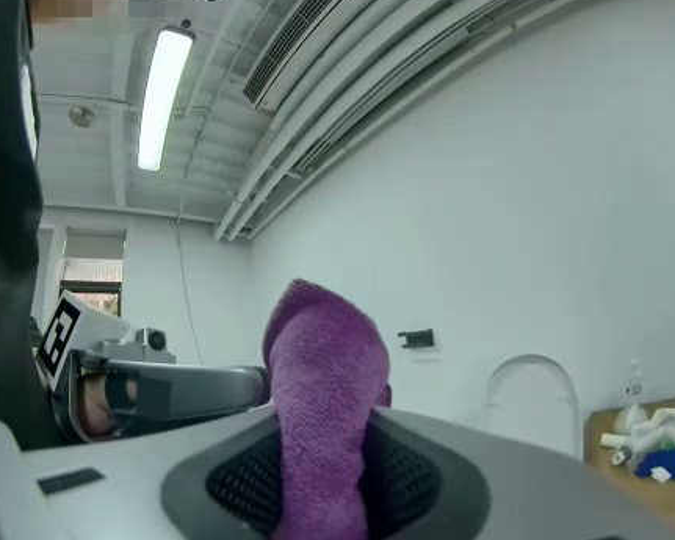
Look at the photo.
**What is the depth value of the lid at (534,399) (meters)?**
It's 0.63 m away.

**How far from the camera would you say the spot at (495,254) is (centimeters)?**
The depth is 99 cm.

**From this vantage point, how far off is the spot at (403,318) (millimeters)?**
Approximately 1329 mm.

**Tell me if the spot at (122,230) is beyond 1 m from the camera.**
yes

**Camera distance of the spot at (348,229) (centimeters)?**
Roughly 172 cm from the viewpoint.

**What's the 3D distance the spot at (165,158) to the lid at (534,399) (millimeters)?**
3025 mm

